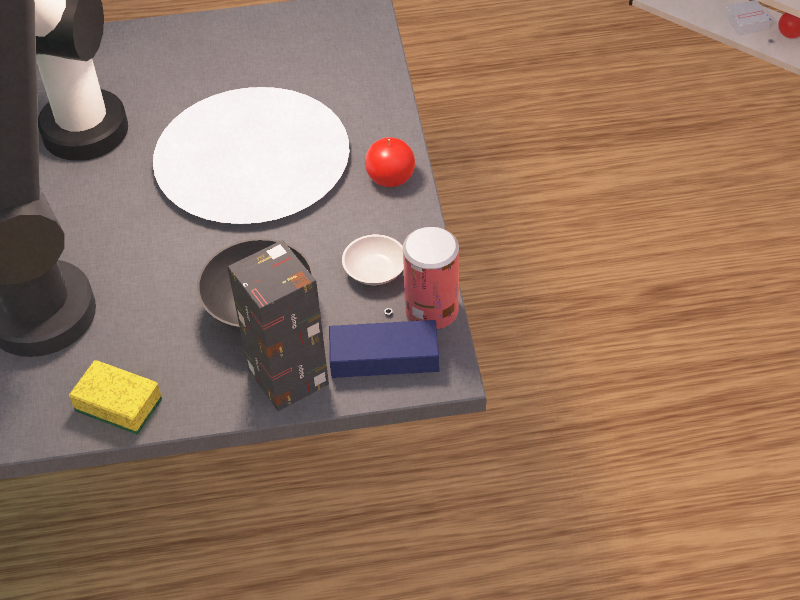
Tell me how far into the scene the sponge at <115, 397> sits, measured from the camera. Measure in cm. No need to be exact. Digits only. 149
What depth would a depth sensor at the camera report for point <434, 483>? Measure in cm. No need to be exact. Digits only. 220
I'd like to know which is nearer the camera: the box at <280, 324> or the plate at <251, 155>. box
Along the viewing direction, how far away is point <490, 330>? Measure in cm. No need to be exact. Digits only. 241
Am I right that point <57, 339> is closer to the camera than point <733, 255>, or not? Reply YES or NO. YES
